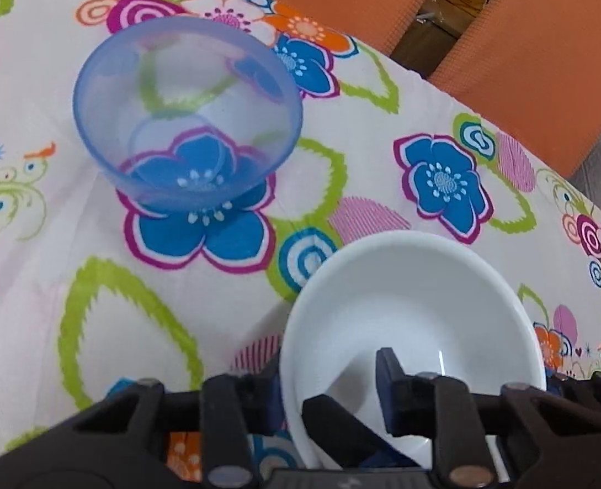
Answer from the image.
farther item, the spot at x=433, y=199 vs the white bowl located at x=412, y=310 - The spot at x=433, y=199
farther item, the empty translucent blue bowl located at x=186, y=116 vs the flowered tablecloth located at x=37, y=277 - The empty translucent blue bowl
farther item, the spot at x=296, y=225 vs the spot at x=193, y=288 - The spot at x=296, y=225
